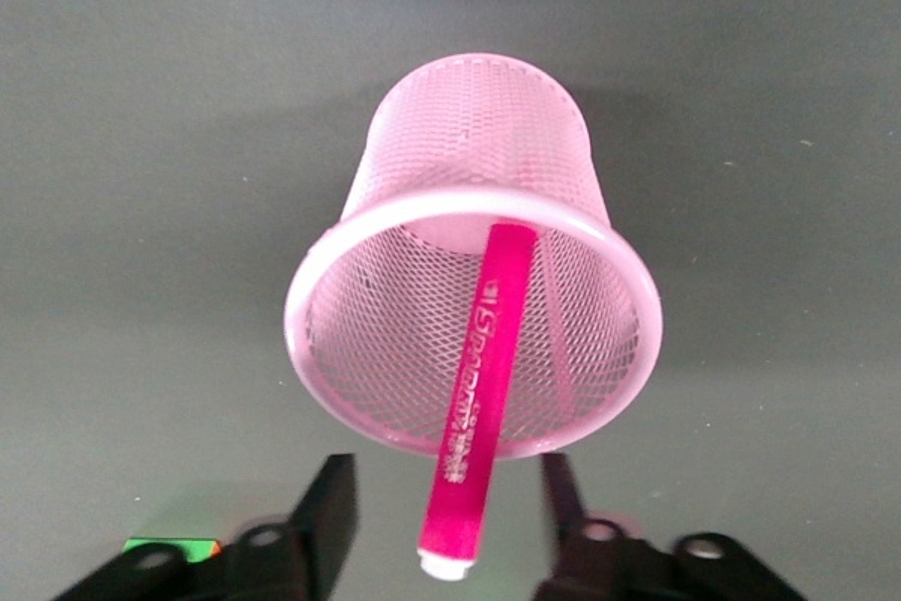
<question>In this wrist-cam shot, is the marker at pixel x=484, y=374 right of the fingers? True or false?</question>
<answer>true</answer>
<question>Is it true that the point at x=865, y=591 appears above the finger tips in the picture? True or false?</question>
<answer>false</answer>
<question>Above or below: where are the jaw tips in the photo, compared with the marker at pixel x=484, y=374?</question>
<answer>below</answer>
